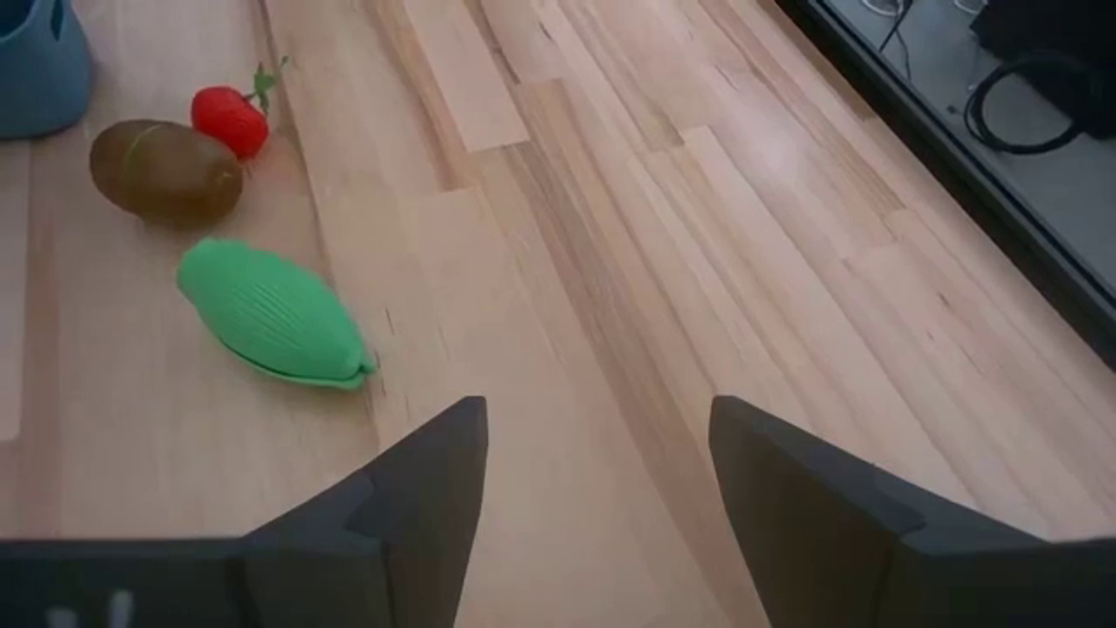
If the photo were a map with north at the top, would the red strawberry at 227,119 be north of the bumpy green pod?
Yes
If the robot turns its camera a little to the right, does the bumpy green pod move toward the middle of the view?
No
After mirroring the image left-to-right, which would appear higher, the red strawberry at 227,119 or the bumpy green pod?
The red strawberry
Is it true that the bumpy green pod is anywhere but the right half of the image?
Yes
